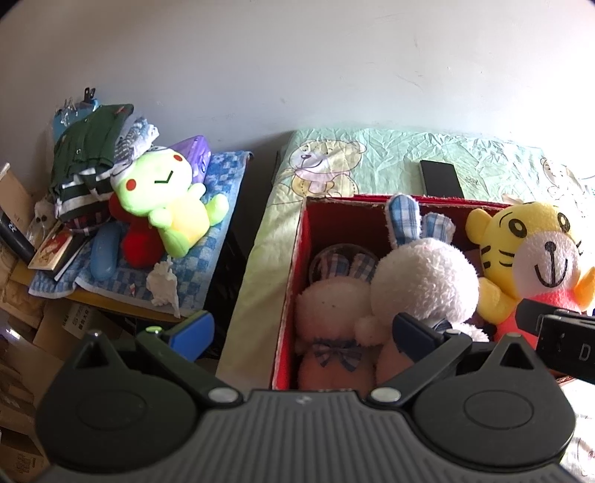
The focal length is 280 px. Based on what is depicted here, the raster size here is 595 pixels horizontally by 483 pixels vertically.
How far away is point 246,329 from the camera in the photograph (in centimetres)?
32.1

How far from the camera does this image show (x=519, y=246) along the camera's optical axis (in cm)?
17.4

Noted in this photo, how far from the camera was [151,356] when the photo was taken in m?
0.075

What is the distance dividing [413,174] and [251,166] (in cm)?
42.9

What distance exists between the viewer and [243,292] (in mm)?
354

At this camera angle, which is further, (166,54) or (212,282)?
(166,54)

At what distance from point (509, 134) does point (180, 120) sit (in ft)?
2.774

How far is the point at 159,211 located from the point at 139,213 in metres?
0.031

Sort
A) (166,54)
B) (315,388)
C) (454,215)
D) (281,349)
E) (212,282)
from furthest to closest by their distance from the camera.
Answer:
(166,54) → (212,282) → (454,215) → (315,388) → (281,349)

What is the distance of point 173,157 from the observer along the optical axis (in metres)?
0.384

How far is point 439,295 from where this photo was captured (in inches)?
5.84

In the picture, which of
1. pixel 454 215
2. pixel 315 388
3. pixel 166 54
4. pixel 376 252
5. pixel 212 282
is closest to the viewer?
pixel 315 388

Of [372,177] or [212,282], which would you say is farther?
[372,177]

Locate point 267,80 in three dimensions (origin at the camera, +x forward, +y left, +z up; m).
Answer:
(0.523, 0.086, 0.366)

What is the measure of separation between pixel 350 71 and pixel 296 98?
0.447 ft

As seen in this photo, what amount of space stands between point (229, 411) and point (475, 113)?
70.1 cm

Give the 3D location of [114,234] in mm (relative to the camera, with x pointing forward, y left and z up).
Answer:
(440, 371, 26)

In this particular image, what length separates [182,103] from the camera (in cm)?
57.0

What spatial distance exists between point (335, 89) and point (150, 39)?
18.13 inches

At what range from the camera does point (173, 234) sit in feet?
1.140

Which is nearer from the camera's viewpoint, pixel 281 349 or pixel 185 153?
pixel 281 349

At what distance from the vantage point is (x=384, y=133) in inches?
22.30

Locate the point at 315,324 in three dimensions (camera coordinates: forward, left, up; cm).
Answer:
(20.3, -0.6, -5.8)
